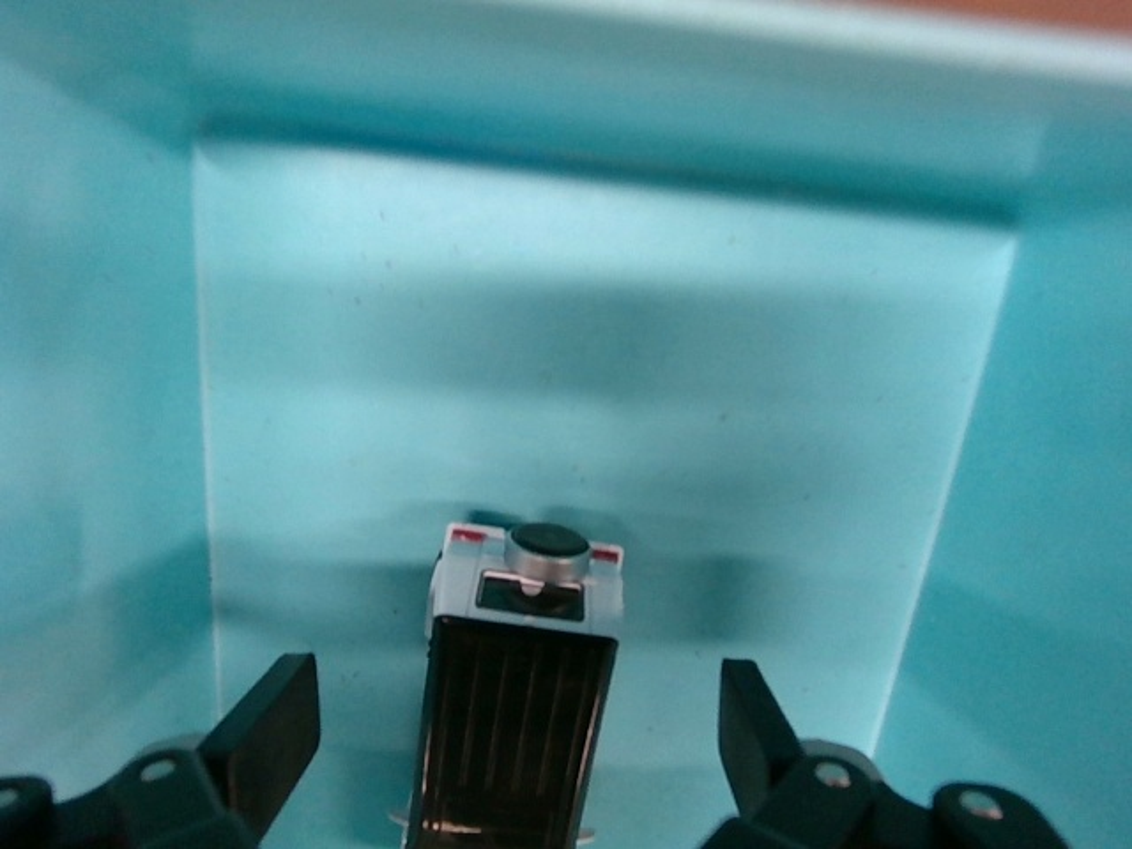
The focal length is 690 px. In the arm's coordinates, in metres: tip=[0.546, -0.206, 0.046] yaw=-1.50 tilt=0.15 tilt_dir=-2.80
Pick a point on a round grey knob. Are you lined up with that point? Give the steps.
Round grey knob: at (543, 552)
Where the gripper would land: (525, 676)
Gap right in the picture ≈ 0.006 m
Gap up in the picture ≈ 0.026 m
Picture right, in the arm's axes = (cos(yaw), sin(yaw)) = (cos(-1.50), sin(-1.50)) = (0.071, -0.997)
Picture up, in the arm's axes = (-sin(yaw), cos(yaw)) = (0.997, 0.071)
Move = gap right × picture right + gap up × picture up = 0.006 × (0.071, -0.997) + 0.026 × (0.997, 0.071) = (0.026, -0.004) m
New position = tip + move = (0.546, -0.206) + (0.026, -0.004) = (0.572, -0.210) m
Length of the move = √(0.026² + (-0.004)²) = 0.026 m
Lined up (within 0.02 m)? 0.026 ≥ 0.02, so no
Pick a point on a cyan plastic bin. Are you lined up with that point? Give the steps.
Cyan plastic bin: at (740, 290)
Where the gripper would land: (525, 676)
Gap right in the picture ≈ 0.060 m
Gap up in the picture ≈ 0.087 m
Picture right, in the arm's axes = (cos(yaw), sin(yaw)) = (cos(-1.50), sin(-1.50)) = (0.071, -0.997)
Picture up, in the arm's axes = (-sin(yaw), cos(yaw)) = (0.997, 0.071)
Move = gap right × picture right + gap up × picture up = 0.060 × (0.071, -0.997) + 0.087 × (0.997, 0.071) = (0.091, -0.054) m
New position = tip + move = (0.546, -0.206) + (0.091, -0.054) = (0.637, -0.260) m
Length of the move = √(0.091² + (-0.054)²) = 0.106 m
Lined up (within 0.02 m)? 0.106 ≥ 0.02, so no
